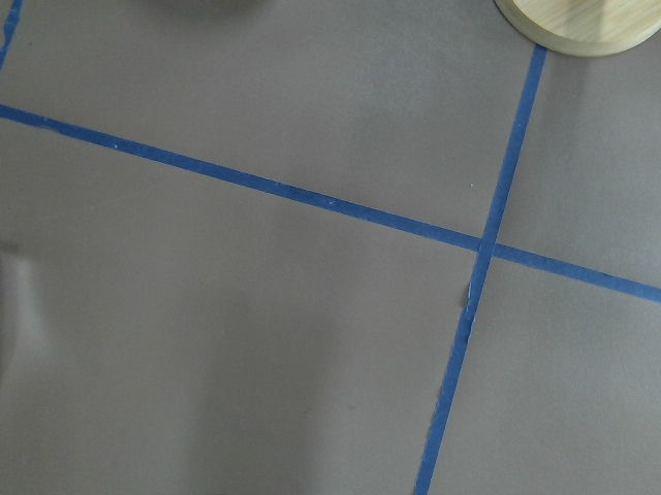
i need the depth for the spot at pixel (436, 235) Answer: Maybe 35.2 centimeters.
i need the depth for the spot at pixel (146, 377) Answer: Maybe 35.1 centimeters.
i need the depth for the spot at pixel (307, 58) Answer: Maybe 36.5 centimeters.
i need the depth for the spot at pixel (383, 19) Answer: Maybe 36.6 centimeters.
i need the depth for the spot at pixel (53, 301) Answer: Maybe 35.8 centimeters.
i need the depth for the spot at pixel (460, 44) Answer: Maybe 36.2 centimeters.
